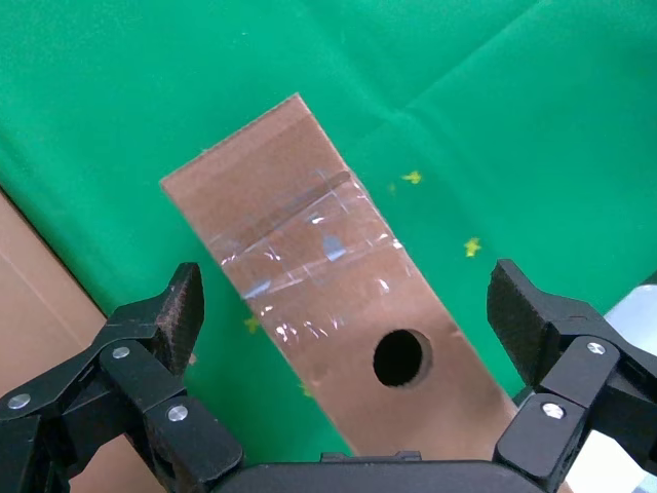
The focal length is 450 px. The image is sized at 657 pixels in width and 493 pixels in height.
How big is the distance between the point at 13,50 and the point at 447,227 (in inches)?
15.02

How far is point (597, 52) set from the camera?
417 millimetres

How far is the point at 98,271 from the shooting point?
14.12 inches

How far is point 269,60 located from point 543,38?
0.815 ft

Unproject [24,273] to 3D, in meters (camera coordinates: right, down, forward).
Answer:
(-0.211, 0.019, 0.302)

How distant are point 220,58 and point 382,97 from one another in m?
0.14

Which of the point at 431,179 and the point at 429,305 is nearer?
the point at 429,305

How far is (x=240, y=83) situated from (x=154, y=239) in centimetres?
14.7

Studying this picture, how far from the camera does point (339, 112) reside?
383mm

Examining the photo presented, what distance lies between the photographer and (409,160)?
1.297 ft

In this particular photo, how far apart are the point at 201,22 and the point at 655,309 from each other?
0.51 m

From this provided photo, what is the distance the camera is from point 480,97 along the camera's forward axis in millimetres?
402

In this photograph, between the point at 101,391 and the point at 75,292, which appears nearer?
the point at 101,391

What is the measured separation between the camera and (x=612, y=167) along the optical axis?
0.43 meters

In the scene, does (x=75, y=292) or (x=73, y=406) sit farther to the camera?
(x=75, y=292)

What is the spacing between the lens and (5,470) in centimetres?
7.3

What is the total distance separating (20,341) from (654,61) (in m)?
0.56

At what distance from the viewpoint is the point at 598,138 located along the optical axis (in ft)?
1.39

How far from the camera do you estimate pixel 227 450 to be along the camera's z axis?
0.08 m

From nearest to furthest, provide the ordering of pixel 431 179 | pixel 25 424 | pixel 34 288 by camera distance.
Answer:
pixel 25 424
pixel 34 288
pixel 431 179

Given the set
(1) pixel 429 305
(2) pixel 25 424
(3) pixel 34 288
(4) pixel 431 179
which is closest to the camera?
(2) pixel 25 424

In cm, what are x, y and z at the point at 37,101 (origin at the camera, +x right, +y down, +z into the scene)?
(-22.9, -11.5, 34.4)

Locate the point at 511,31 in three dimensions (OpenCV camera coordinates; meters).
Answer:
(0.164, -0.192, 0.403)
